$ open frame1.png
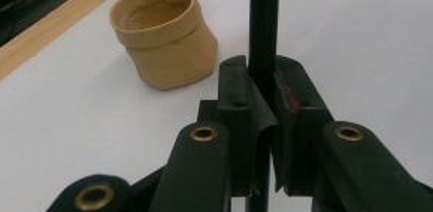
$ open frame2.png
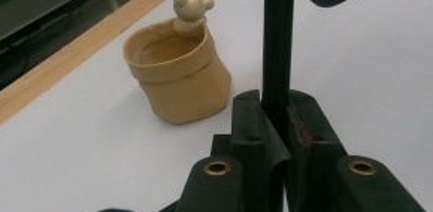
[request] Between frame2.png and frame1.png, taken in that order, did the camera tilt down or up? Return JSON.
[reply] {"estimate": "down"}
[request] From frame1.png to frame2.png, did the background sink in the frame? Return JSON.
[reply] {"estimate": "yes"}
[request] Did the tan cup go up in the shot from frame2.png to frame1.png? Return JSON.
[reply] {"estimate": "yes"}
